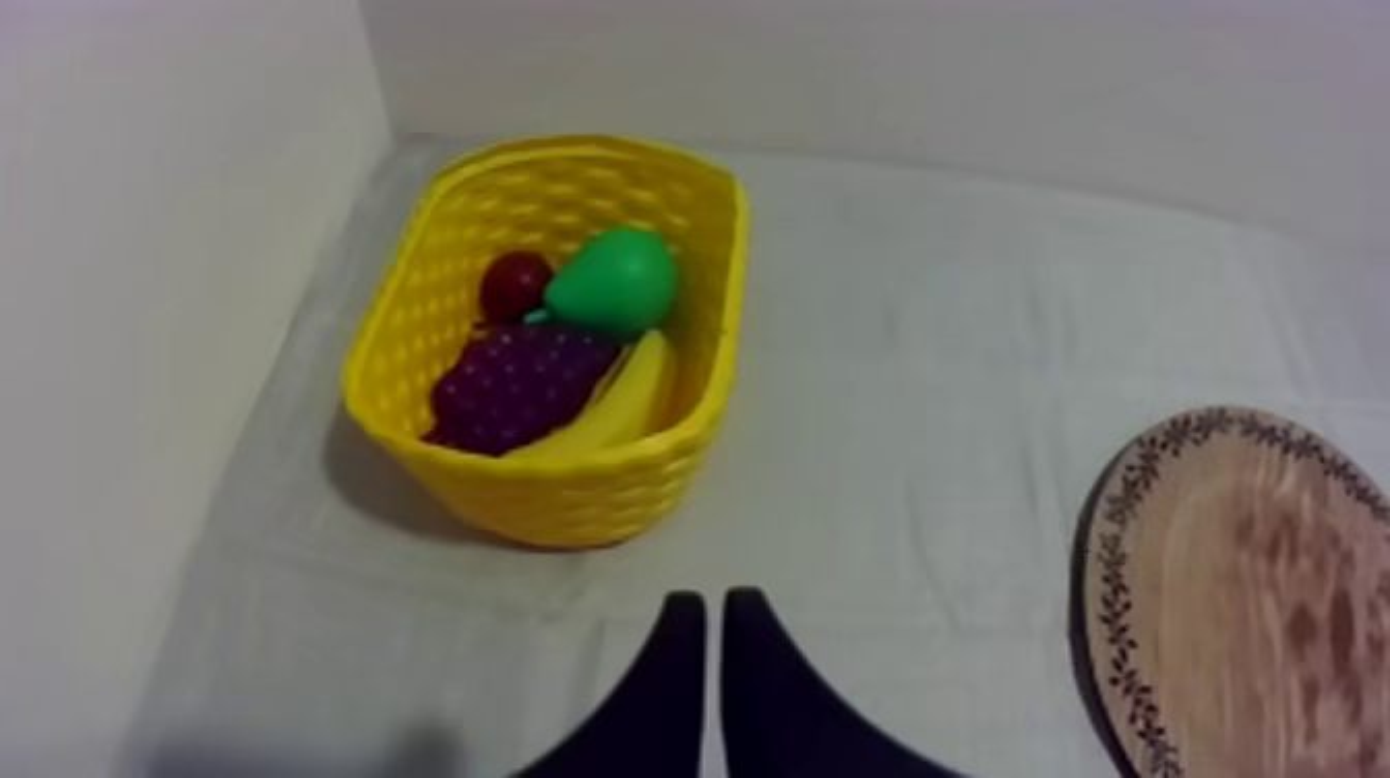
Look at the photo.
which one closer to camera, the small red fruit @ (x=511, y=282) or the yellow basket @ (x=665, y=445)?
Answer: yellow basket
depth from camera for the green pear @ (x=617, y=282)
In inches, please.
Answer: 17.9
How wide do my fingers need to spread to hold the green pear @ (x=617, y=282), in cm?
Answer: 6.8
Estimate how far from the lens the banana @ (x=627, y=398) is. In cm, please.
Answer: 42.0
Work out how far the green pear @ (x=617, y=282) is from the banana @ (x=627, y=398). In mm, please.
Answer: 76
